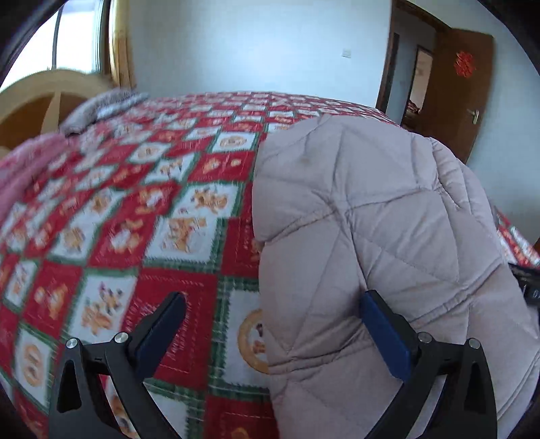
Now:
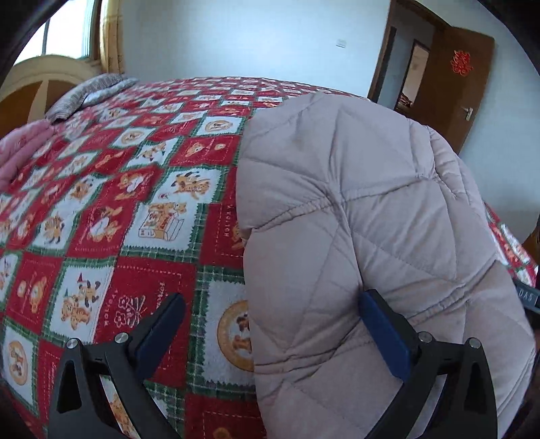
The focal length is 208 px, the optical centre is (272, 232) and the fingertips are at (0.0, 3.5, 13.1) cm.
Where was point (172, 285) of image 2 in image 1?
[194, 294]
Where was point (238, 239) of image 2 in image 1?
[256, 251]
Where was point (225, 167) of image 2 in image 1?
[242, 183]
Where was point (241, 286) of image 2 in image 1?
[258, 294]
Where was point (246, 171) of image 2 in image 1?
[260, 188]
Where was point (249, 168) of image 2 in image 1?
[263, 185]
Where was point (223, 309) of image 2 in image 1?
[244, 316]
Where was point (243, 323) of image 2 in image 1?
[261, 328]
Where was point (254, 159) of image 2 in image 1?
[267, 177]
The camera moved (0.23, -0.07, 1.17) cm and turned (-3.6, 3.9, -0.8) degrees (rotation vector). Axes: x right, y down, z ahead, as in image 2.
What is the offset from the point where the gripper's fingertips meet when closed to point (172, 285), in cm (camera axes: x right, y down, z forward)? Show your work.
Match in image 1: (194, 294)
Lens distortion: too large to triangulate
Depth by eye ≈ 14.7 cm
Right of the camera ≈ -7.9 cm
Down from the camera ≈ 4.1 cm
From the fingertips = (right, down, depth) − fingertips = (-7.9, 4.1, 14.7) − (0.0, 3.5, 13.1) = (-7.9, 0.6, 1.6) cm
Between the fingers? no
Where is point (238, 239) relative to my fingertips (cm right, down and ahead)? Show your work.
Match in image 1: (256, 251)
Lens distortion: small
Corrected for the turn = (256, 251) rotated by (3.6, -3.9, 0.8) degrees = (242, 238)
Shift in x = 242 − 238 = 4 px, too small to triangulate
Depth by eye ≈ 18.4 cm
Right of the camera = (x − centre x) × depth ÷ focal length = (238 − 272) × 18.4 ÷ 208 = -3.0 cm
Down from the camera = (y − centre y) × depth ÷ focal length = (239 − 232) × 18.4 ÷ 208 = 0.6 cm
From the fingertips = (right, down, depth) − fingertips = (-3.0, 0.6, 18.4) − (0.0, 3.5, 13.1) = (-3.0, -2.9, 5.3) cm
Between the fingers? no
